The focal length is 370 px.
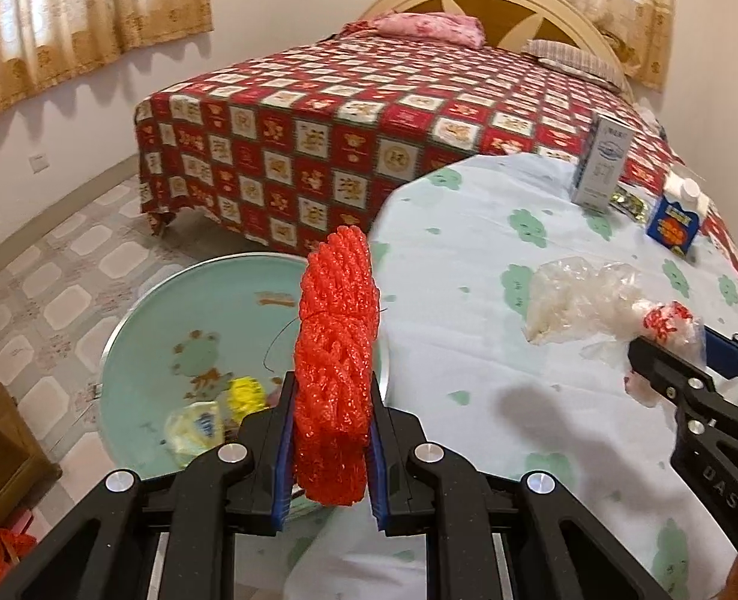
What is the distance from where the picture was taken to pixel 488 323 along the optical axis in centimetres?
27.2

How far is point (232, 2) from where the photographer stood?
1686mm

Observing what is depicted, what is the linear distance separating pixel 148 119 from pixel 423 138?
34.82 inches

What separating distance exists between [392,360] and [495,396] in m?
0.07

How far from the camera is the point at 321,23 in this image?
88.75 inches

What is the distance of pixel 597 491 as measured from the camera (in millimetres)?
174

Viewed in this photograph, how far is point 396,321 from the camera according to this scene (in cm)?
26.6

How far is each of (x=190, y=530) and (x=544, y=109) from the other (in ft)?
3.44

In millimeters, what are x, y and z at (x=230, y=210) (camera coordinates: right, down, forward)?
(-401, -261, 1004)

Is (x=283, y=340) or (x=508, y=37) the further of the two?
(x=508, y=37)

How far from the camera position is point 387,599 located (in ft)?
0.61

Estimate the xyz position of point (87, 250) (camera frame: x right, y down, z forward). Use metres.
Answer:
(-1.170, -0.206, 1.216)

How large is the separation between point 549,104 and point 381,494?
1137 mm

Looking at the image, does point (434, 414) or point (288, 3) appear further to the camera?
point (288, 3)

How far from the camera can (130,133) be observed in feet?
5.13

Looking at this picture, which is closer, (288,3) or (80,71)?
(80,71)

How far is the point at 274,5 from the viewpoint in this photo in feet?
6.52

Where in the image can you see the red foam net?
(336,354)
